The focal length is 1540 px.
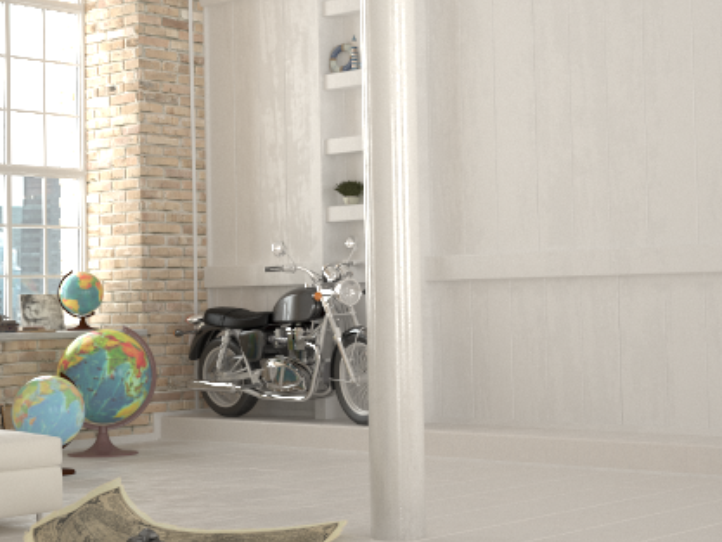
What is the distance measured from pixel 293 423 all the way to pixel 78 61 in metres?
3.50

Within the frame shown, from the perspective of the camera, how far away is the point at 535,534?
6688 mm

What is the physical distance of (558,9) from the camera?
10.0 m

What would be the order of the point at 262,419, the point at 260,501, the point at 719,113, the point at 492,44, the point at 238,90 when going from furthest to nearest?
the point at 238,90 > the point at 262,419 > the point at 492,44 > the point at 719,113 > the point at 260,501

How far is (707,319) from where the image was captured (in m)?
9.31

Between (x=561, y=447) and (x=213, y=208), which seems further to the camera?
(x=213, y=208)

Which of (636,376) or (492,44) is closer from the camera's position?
(636,376)

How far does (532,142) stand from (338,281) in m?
1.65

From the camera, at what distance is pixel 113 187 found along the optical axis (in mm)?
11907

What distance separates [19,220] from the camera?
11.7 metres

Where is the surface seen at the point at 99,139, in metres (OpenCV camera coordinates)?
(-2.05, -1.03, 12.03)

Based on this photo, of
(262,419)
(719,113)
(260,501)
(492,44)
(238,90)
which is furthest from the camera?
(238,90)

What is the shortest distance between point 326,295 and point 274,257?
1210mm

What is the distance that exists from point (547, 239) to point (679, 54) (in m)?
1.48

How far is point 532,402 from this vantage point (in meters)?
10.2

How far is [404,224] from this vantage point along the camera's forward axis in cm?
660

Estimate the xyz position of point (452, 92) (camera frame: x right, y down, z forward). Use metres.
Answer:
(0.63, -1.23, 10.60)

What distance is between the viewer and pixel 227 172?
1209 cm

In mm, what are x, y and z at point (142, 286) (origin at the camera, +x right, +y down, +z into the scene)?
(-1656, 117, 11688)

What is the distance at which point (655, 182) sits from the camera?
31.3 ft

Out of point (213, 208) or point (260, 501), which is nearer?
point (260, 501)

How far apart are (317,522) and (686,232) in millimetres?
3411

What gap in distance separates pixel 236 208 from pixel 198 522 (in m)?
5.07
